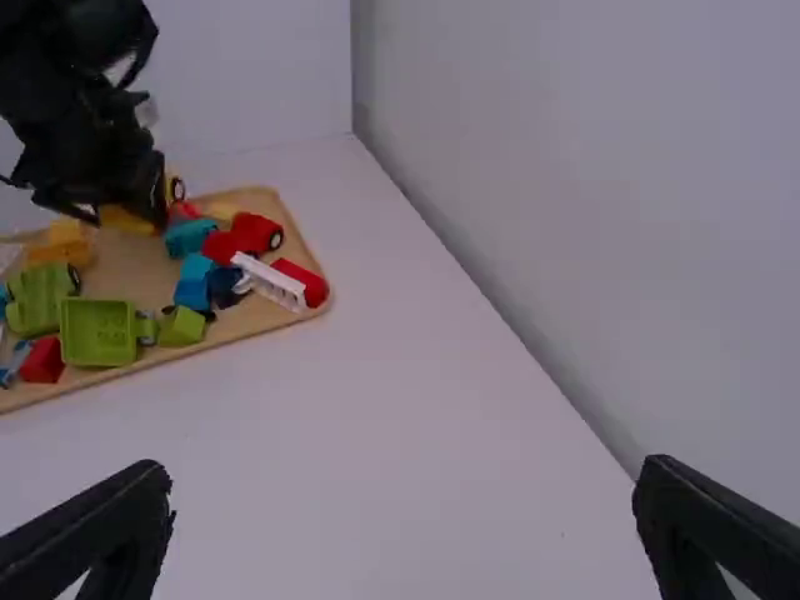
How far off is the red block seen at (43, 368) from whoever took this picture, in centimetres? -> 44.7 cm.
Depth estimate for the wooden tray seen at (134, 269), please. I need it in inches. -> 22.7 in.
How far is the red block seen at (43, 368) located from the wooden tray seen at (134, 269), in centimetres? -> 16.4 cm.
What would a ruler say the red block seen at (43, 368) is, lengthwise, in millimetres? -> 42 mm.
